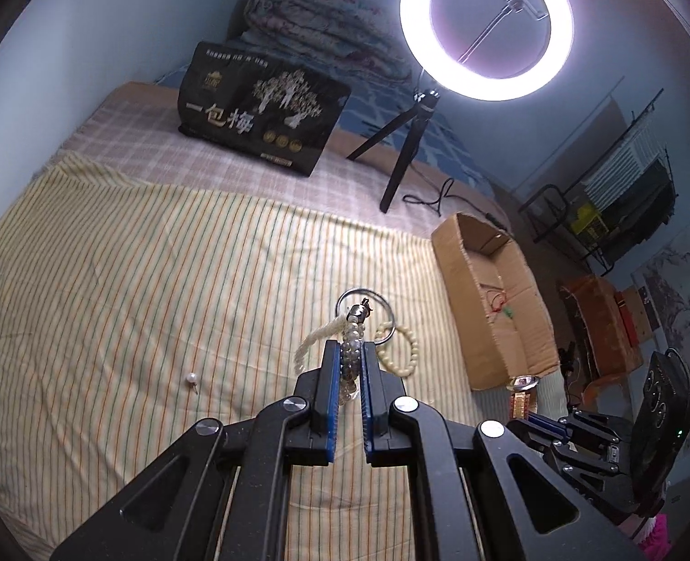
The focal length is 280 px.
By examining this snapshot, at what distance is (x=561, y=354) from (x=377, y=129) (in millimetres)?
1238

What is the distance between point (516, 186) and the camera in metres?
1.884

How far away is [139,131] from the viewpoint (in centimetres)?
29.4

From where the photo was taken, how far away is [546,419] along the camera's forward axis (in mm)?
168

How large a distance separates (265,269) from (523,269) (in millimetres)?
421

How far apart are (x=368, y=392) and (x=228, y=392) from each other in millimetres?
168

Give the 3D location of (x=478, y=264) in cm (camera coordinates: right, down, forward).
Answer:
(23.6, -2.9, 45.7)

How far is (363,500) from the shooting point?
19.9 centimetres

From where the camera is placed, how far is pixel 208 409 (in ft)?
0.629

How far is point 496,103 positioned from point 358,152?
158.7 cm

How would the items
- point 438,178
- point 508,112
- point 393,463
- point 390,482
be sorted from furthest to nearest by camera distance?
point 508,112 > point 438,178 > point 390,482 > point 393,463

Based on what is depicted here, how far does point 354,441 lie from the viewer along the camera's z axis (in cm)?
22.8

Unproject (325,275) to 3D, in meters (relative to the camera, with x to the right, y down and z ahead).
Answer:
(-0.022, -0.006, 0.311)

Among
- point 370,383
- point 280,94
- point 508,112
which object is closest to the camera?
point 370,383

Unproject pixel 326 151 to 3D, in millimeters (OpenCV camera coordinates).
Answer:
(-33, -223, 451)

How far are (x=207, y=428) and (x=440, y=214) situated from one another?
51.8 centimetres

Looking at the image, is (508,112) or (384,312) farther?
(508,112)

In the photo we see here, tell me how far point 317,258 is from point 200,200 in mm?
156

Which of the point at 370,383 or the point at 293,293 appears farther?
the point at 293,293

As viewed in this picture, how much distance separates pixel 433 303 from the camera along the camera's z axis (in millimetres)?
362

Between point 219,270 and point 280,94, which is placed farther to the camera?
point 280,94

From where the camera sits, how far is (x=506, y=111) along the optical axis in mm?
1378

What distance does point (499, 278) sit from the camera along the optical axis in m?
0.465
